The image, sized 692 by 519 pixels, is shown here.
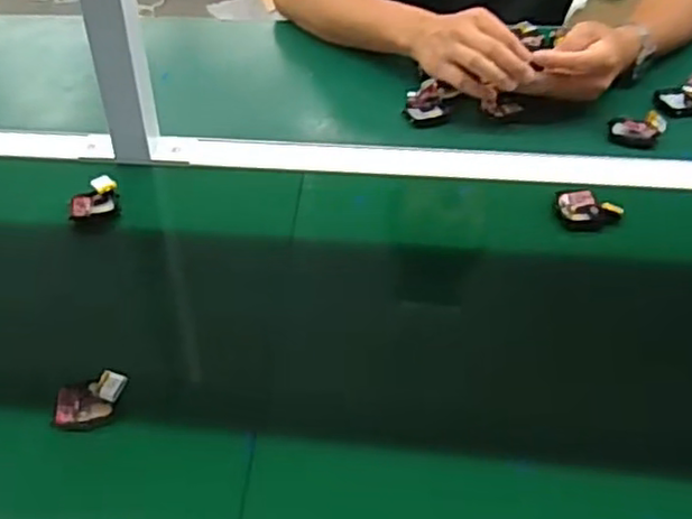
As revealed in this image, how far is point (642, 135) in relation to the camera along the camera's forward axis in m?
0.758

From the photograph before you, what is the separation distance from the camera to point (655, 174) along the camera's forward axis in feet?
2.337

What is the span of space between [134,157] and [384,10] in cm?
34.5

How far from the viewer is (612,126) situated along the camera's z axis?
0.770 meters

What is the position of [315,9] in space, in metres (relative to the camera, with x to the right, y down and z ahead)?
(-0.040, -0.313, 0.905)

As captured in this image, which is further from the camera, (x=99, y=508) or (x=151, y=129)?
(x=151, y=129)

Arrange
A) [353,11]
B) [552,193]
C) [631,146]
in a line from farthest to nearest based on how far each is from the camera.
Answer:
[353,11]
[631,146]
[552,193]

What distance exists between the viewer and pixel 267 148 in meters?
0.744

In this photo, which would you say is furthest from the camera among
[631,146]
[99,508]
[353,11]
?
[353,11]

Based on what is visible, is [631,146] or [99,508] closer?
[99,508]

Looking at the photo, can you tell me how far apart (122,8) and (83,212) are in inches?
7.41

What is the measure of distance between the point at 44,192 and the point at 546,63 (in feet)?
1.871

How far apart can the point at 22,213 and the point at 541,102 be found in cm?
59.2

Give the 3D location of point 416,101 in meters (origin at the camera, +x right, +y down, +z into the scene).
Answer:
(0.072, -0.168, 0.782)

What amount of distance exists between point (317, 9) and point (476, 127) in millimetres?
279

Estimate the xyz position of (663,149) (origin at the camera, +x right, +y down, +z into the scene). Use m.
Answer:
(0.307, -0.109, 0.750)

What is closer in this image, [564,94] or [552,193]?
[552,193]

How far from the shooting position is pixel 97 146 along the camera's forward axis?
28.91 inches

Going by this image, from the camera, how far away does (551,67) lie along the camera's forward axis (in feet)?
2.449

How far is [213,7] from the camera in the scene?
251.6cm

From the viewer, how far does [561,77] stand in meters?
0.751

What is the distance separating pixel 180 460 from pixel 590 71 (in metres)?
0.543

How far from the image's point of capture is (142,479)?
579mm
